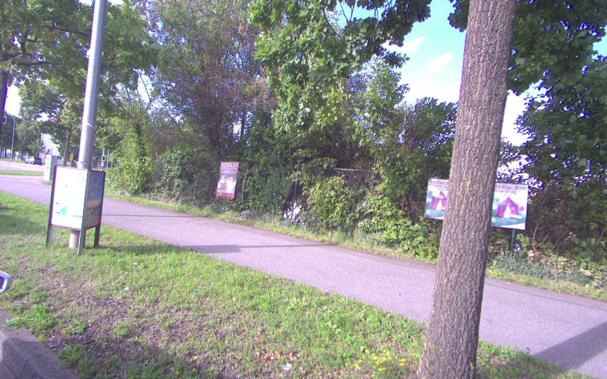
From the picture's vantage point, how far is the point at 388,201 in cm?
735

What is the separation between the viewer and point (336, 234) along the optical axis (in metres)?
8.04

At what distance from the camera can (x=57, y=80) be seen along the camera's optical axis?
9.43 metres

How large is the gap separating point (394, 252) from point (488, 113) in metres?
5.59

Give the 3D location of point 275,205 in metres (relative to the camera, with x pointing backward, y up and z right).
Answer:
(-10.99, -0.24, -1.03)

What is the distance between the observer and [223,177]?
10.5 m

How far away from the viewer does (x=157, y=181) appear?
12424 millimetres

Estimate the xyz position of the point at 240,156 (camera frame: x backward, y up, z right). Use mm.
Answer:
(-11042, 1422, -2273)

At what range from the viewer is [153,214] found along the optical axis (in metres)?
9.57

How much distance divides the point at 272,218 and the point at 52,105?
1132 inches

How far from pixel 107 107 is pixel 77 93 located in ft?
6.96

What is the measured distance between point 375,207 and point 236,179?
4.78m

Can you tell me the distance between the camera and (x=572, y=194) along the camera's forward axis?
576 centimetres

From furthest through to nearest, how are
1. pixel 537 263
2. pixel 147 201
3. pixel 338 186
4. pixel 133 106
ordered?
pixel 133 106 → pixel 147 201 → pixel 338 186 → pixel 537 263

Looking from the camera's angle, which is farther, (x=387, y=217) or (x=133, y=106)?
(x=133, y=106)

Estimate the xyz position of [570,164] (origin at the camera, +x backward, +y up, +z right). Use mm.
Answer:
(-6385, 667, 5444)

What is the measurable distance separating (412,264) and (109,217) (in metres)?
7.59

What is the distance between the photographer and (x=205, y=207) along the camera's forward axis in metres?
10.9

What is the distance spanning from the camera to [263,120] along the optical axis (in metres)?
10.1

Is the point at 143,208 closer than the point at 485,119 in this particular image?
No

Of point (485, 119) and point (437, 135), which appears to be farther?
point (437, 135)

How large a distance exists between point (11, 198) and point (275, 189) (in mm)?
8009

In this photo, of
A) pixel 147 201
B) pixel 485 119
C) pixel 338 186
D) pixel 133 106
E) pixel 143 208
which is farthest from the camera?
pixel 133 106
